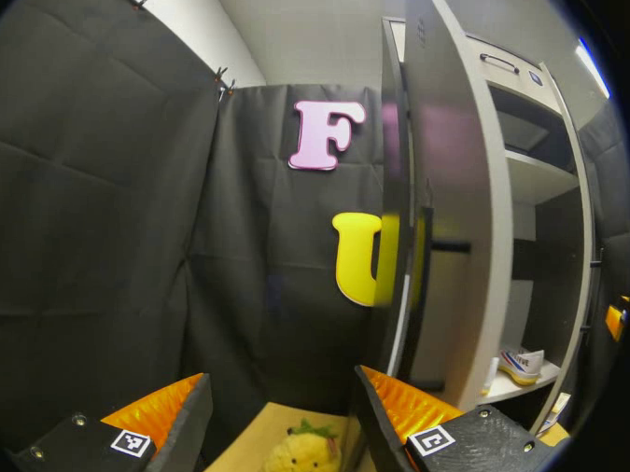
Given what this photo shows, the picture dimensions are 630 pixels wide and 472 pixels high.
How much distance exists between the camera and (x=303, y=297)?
1010 millimetres

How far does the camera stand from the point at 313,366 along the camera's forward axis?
96.0cm

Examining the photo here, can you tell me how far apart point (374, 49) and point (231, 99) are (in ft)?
5.442

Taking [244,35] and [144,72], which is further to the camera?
[244,35]

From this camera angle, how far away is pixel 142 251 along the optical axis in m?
0.910

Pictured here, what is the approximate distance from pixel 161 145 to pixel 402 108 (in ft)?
3.098

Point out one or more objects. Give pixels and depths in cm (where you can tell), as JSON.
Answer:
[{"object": "yellow plush toy", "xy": [300, 465]}, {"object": "grey shoe cabinet", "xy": [528, 174], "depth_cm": 46.6}]

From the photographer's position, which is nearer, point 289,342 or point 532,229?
point 532,229

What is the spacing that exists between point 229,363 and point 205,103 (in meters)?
1.317

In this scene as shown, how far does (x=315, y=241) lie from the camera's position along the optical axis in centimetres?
104.3

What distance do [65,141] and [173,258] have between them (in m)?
0.642

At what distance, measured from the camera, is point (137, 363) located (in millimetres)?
832

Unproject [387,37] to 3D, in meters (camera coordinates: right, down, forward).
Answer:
(0.162, -0.447, 0.457)

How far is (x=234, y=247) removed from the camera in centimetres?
108.8

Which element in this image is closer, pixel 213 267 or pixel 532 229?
pixel 532 229

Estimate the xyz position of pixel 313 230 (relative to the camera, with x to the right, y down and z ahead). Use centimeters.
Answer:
(-0.6, -2.0, 105.2)

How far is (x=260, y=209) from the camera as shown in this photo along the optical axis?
3.627 feet

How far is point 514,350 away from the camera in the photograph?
556 mm
